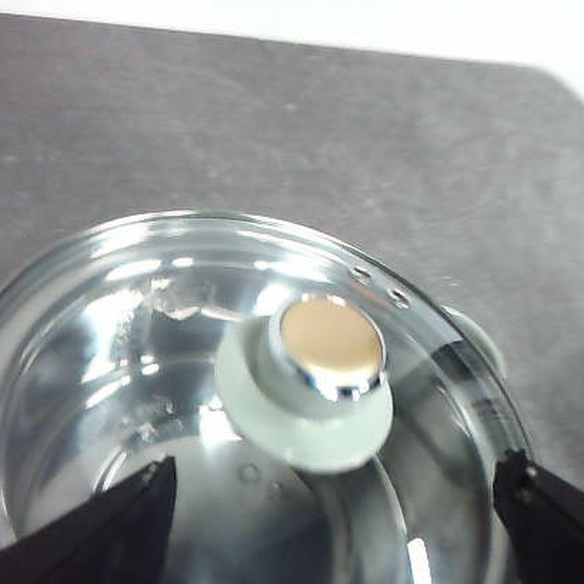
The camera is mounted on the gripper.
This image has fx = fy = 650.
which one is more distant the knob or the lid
the lid
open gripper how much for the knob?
about 0.059 m
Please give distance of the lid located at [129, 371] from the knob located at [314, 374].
about 0.138 m
